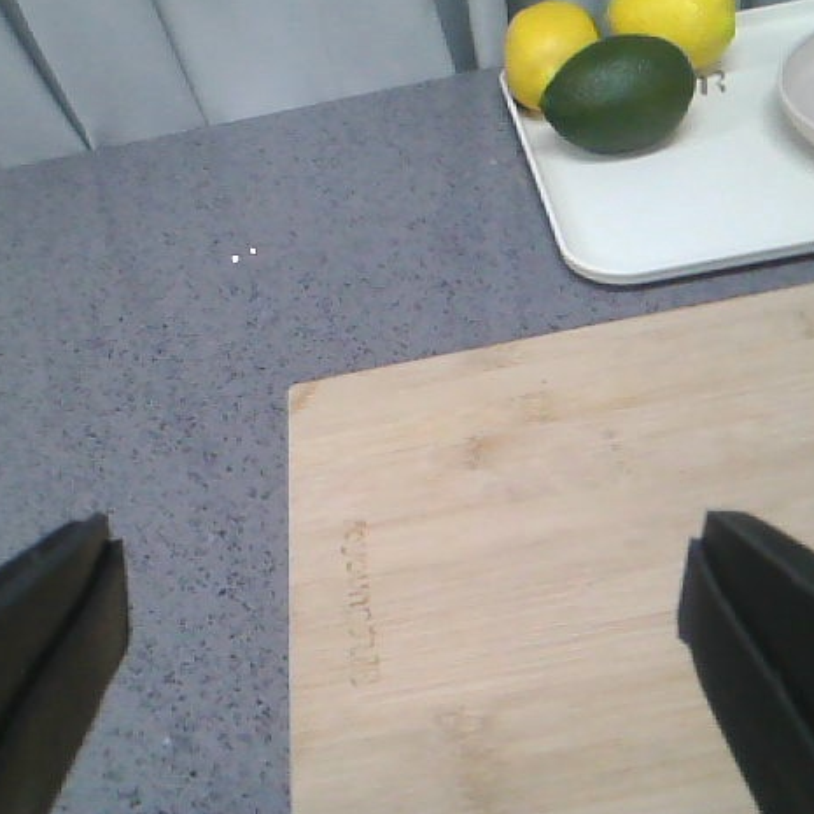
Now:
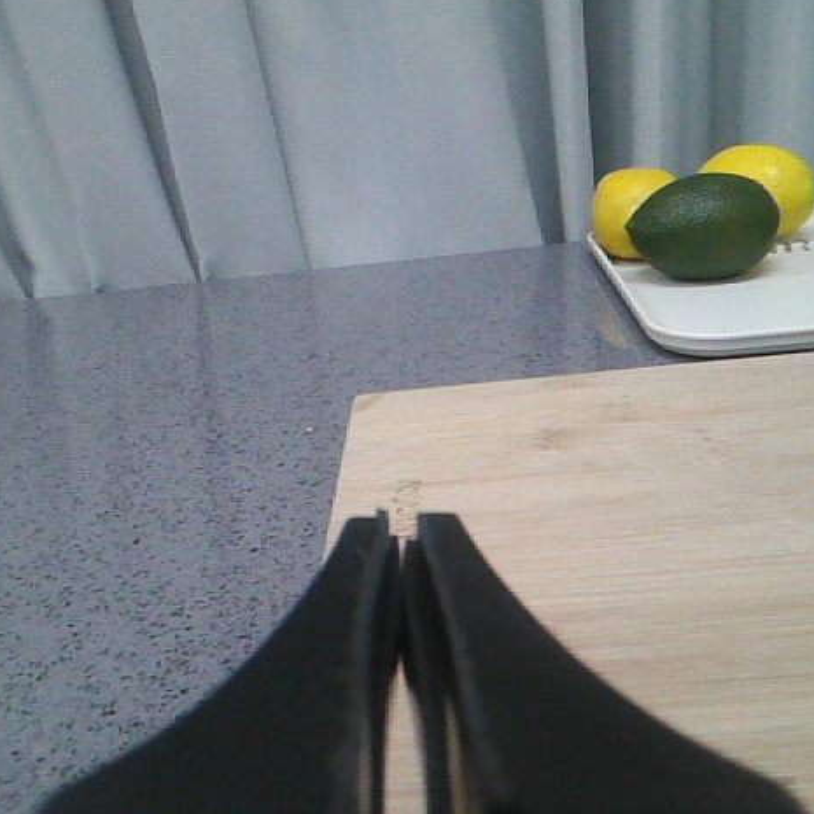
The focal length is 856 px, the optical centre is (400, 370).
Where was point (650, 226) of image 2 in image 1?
[564, 107]
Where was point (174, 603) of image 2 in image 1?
[163, 666]
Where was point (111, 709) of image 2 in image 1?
[136, 799]
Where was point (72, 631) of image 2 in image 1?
hidden
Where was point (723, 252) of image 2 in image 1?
[637, 132]
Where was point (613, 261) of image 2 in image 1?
[527, 119]
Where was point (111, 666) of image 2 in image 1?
[125, 747]
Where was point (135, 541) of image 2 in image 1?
hidden
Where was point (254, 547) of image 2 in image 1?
[222, 588]
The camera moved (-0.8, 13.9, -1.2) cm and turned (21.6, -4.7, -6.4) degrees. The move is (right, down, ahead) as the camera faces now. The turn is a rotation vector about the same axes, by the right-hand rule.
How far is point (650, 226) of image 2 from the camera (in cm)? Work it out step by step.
Match in image 1: (564, 107)
Lens distortion: small
Without the rotation = (564, 107) rotated by (-21.6, 4.7, 6.4) degrees = (641, 459)
Disparity in y = 459 - 226 = 233 px
Pixels from centre = 459 - 370 = 89 px
Depth = (focal length * move down - pixels from centre * move ahead) / disparity = (856 * 13.9 - 89 * (-1.2)) / 233 = (11898.4 - (-106.8)) / 233 = 12005.2 / 233 = 51.5 cm
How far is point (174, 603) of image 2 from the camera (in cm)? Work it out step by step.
Match in image 1: (163, 666)
Lens distortion: small
Without the rotation = (163, 666) rotated by (-21.6, 4.7, 6.4) degrees = (134, 1057)
Disparity in y = 1057 - 603 = 454 px
Pixels from centre = 1057 - 370 = 687 px
Depth = (focal length * move down - pixels from centre * move ahead) / disparity = (856 * 13.9 - 687 * (-1.2)) / 454 = (11898.4 - (-824.4)) / 454 = 12722.8 / 454 = 28.0 cm
